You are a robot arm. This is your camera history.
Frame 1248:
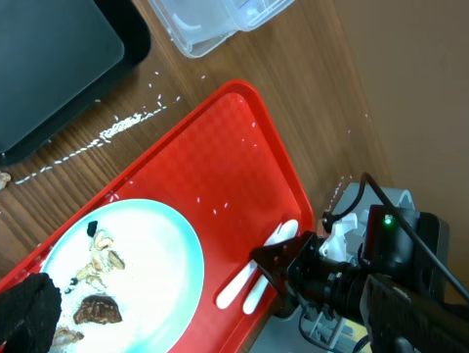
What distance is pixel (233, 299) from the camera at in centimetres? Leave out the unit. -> 44.4
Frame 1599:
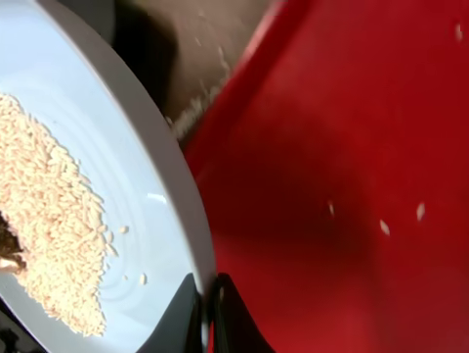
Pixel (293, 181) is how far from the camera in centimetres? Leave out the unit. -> 20.4
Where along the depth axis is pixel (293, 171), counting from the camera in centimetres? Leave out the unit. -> 20.2
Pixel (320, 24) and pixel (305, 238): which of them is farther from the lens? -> pixel (305, 238)
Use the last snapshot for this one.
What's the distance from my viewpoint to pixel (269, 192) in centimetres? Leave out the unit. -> 21.1
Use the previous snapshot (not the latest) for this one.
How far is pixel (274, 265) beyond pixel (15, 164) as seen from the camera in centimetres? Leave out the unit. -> 14.6
